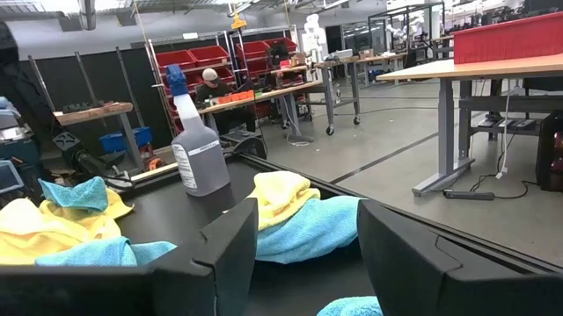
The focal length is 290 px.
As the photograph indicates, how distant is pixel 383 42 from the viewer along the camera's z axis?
534.7 cm

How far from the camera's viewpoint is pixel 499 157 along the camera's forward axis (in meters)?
2.493

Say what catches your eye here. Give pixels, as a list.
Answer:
- clear spray bottle (201, 149)

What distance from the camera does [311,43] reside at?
3703mm

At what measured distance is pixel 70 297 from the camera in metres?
0.035

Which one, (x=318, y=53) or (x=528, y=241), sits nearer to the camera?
(x=528, y=241)

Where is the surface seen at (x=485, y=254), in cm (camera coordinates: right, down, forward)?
(21.0, 9.8, 29.3)

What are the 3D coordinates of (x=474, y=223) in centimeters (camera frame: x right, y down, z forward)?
(118.2, 38.8, 174.1)

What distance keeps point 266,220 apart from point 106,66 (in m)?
4.709

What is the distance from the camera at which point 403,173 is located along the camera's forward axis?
253.9cm

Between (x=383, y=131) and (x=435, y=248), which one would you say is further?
(x=383, y=131)

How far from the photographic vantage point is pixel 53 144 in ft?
1.922

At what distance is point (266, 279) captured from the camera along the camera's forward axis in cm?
33.8

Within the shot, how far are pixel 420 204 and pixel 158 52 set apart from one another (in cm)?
440.9

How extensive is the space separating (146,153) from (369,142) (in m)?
2.819

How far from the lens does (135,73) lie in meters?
4.241

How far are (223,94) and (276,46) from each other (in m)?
1.876

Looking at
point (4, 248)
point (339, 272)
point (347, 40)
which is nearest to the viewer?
point (339, 272)
